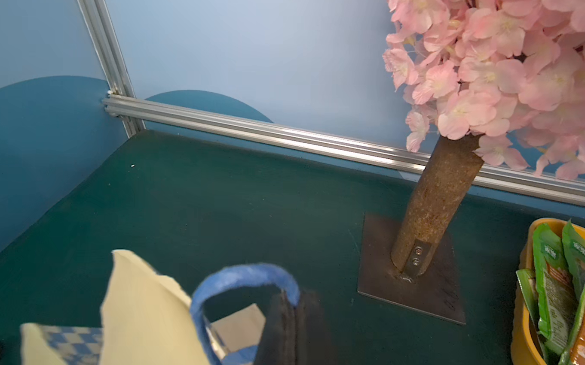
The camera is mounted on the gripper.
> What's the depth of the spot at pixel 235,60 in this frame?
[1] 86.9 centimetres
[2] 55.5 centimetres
2
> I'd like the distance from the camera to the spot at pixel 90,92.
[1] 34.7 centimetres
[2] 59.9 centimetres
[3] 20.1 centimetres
2
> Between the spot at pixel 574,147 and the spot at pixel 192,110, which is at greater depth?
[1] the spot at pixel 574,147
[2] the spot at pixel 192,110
2
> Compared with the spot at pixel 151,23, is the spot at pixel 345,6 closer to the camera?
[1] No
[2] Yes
2
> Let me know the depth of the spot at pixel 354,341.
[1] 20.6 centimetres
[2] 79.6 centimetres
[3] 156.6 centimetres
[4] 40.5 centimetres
4
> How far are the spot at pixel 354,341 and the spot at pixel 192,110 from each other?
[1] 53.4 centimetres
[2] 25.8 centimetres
1
